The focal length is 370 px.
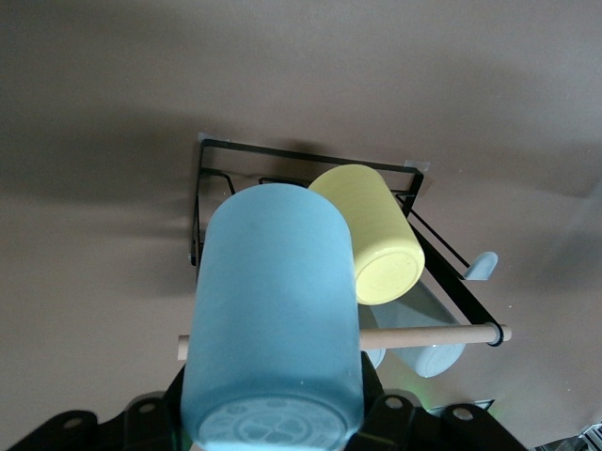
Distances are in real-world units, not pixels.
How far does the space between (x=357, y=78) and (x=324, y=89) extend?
0.106 ft

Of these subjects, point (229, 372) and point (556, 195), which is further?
point (556, 195)

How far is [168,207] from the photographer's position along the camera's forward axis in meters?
0.350

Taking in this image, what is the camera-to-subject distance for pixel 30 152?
0.954 ft

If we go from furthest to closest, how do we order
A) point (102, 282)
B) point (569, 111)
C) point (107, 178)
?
point (569, 111) → point (102, 282) → point (107, 178)

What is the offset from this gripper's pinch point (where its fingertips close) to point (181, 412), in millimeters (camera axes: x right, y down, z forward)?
(-28, -6, -52)

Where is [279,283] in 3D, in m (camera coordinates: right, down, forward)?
(-0.008, 0.018, 0.124)

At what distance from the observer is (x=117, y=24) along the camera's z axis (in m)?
0.261

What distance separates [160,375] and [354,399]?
43.9cm

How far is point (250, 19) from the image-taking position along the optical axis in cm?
28.2

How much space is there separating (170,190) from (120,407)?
33.7 cm

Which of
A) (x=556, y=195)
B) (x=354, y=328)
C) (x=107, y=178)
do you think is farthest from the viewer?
(x=556, y=195)

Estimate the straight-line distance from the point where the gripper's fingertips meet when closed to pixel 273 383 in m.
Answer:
0.067

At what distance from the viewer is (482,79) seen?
36.5 centimetres

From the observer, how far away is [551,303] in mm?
650

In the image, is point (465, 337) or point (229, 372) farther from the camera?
point (465, 337)

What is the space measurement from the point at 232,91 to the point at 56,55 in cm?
12.7

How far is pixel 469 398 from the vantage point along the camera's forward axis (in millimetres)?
787

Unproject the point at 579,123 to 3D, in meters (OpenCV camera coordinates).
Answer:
(0.330, -0.127, 0.432)

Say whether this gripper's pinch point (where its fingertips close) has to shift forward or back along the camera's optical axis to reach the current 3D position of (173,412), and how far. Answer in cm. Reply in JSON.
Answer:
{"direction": "back", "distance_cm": 4.6}

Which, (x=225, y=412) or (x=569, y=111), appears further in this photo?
(x=569, y=111)

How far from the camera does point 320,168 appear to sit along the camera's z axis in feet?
1.213

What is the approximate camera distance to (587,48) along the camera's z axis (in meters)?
0.378

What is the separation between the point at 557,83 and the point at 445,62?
14.8 centimetres

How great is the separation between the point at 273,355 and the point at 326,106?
10.95 inches

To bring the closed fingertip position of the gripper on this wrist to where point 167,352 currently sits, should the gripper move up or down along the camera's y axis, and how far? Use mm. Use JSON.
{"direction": "down", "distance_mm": 93}

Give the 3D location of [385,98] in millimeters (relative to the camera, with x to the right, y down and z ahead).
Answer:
(78, -126, 348)
